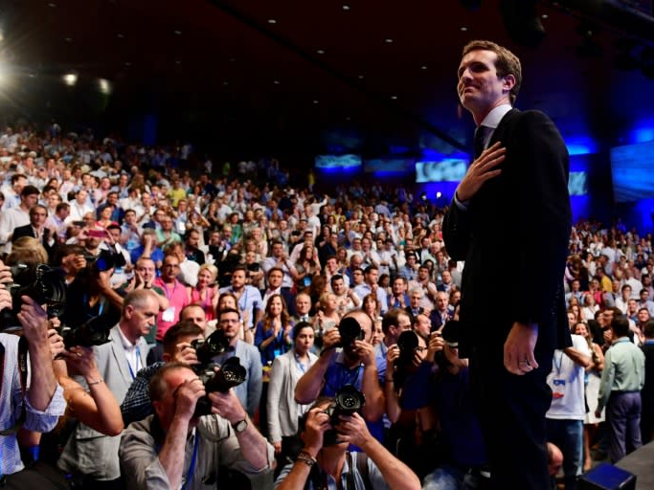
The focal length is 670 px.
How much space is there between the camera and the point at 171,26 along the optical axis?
1059cm

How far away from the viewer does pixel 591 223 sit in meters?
16.7

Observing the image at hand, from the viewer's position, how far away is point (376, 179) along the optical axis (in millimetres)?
19249

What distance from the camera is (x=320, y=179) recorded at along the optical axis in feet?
61.3

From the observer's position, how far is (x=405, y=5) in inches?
377

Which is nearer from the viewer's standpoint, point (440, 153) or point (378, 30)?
point (378, 30)

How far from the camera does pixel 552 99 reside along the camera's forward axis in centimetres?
1334

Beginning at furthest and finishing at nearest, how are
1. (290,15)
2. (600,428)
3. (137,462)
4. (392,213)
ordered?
(392,213) > (290,15) > (600,428) > (137,462)

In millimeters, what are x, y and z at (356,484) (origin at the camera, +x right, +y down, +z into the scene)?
(111, 897, 2489)

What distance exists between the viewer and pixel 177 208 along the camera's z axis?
30.7 ft

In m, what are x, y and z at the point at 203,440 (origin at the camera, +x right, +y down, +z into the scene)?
(-0.45, 0.71, 2.43)

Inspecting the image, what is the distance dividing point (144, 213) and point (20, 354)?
635cm

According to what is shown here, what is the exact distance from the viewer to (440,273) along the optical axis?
9395 millimetres

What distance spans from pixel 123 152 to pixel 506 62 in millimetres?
12536

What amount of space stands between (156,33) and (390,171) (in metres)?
9.53

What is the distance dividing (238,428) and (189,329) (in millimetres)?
1032

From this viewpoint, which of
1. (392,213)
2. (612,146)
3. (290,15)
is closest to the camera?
(290,15)

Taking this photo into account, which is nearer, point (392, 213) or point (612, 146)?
point (392, 213)

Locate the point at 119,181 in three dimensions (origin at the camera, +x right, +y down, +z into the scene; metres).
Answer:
(-2.96, -0.91, 9.53)

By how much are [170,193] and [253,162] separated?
628 centimetres

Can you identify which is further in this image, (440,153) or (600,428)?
(440,153)

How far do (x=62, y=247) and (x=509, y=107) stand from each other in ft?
10.1

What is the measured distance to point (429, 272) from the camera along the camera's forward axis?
907 centimetres
